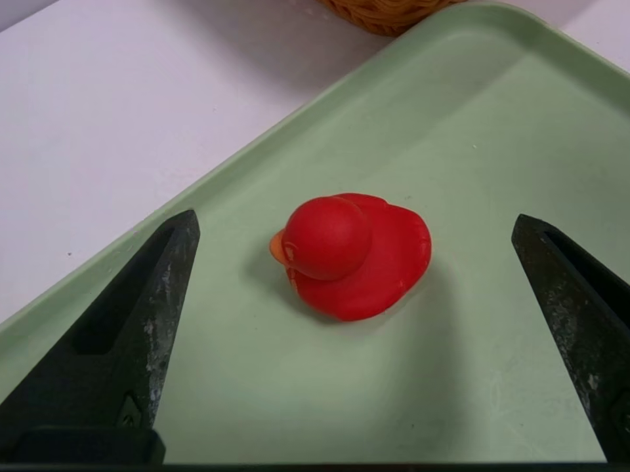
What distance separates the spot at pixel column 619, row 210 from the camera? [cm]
16.5 centimetres

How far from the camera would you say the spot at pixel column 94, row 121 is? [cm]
20.5 centimetres

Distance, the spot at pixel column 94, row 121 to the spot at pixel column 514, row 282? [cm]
20.1 centimetres

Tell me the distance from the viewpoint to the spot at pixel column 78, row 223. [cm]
18.3 centimetres

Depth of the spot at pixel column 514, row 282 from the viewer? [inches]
6.2 inches

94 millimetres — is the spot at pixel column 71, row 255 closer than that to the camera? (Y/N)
N

